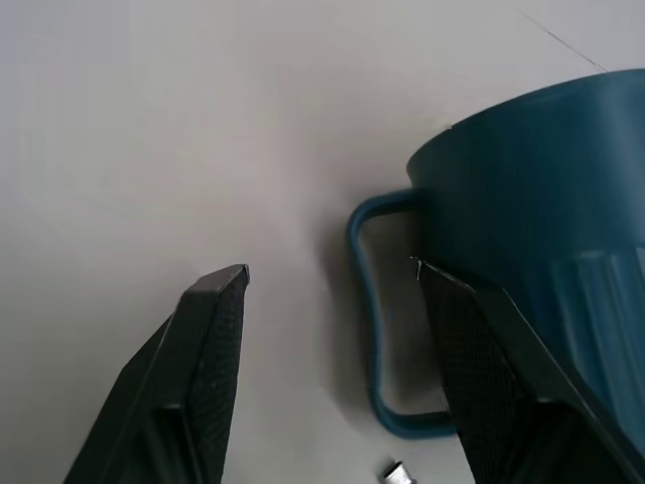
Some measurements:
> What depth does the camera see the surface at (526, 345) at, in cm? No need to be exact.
6
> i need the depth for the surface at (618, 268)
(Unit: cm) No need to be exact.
8
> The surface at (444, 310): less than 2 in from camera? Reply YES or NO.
NO
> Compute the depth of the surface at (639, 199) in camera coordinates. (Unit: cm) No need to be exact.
8
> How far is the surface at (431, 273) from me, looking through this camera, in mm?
97
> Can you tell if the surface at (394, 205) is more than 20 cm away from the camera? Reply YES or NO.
NO
